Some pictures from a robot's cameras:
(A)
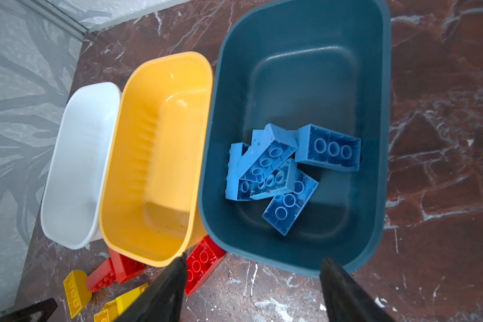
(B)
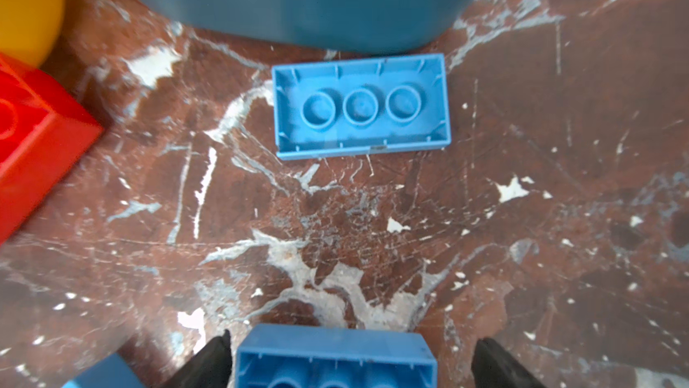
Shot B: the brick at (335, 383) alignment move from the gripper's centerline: 0.3cm left, then 0.3cm down
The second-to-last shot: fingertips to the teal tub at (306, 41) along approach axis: 20.1cm
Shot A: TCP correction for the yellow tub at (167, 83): 13.0cm left, then 6.2cm up
